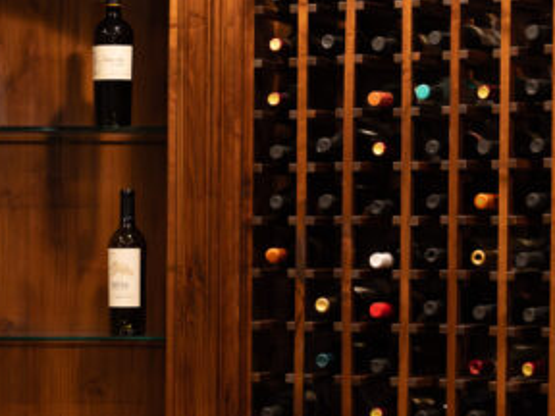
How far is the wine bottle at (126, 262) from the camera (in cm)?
507.4
